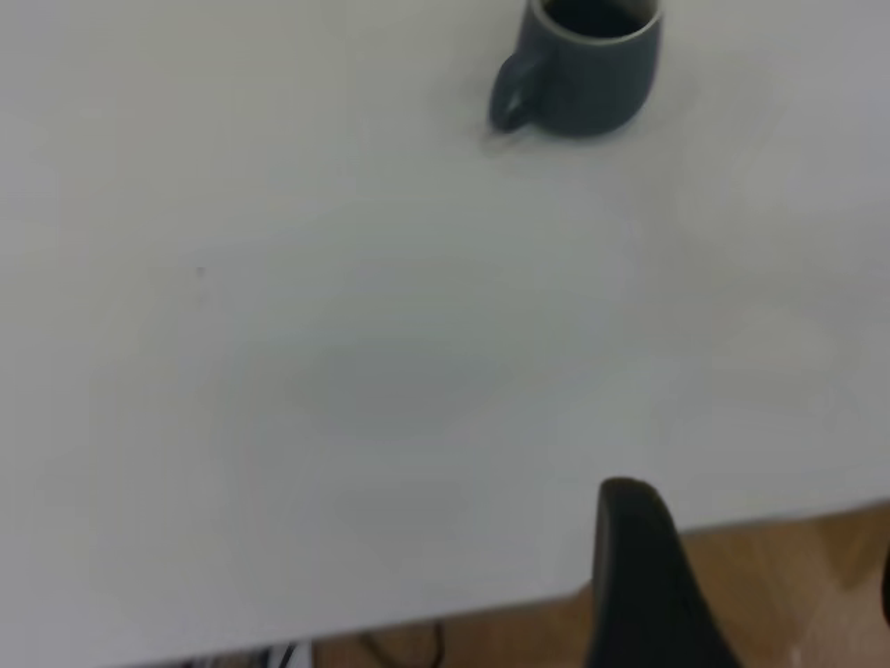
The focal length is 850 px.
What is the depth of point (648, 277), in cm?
52.6
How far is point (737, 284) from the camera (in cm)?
52.5
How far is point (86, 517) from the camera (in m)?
0.468
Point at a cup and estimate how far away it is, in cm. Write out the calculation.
Position in the image: (579, 75)
Edge pixels: (501, 68), (655, 68)
Size in pixels = 655 - 501 = 154 px
True size: about 9.8 cm
Depth = focal length * true size / size in pixels = 850 * 9.8 / 154 = 54.1 cm
